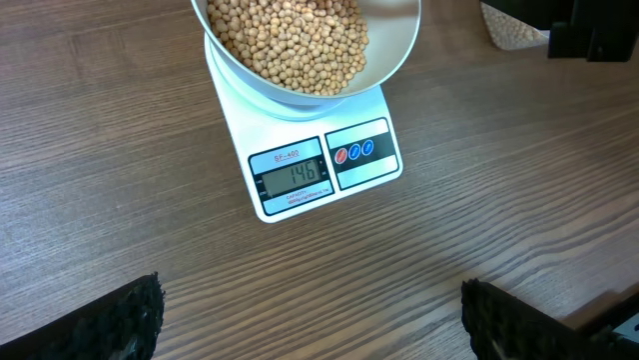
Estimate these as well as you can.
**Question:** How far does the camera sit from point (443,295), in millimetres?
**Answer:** 340 millimetres

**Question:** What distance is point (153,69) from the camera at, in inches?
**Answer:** 11.2 inches

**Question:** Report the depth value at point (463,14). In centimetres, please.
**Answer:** 38.9 centimetres

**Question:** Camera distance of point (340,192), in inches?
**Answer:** 12.0 inches

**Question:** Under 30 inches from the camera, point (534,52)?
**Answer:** yep

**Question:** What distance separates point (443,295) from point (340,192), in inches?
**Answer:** 6.3 inches

